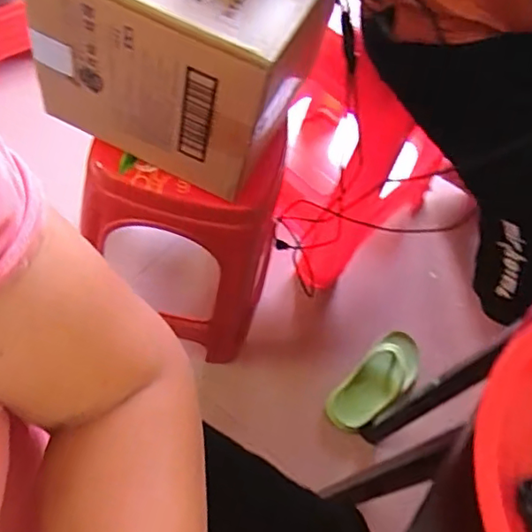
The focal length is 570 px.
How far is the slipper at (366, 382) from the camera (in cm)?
110.5
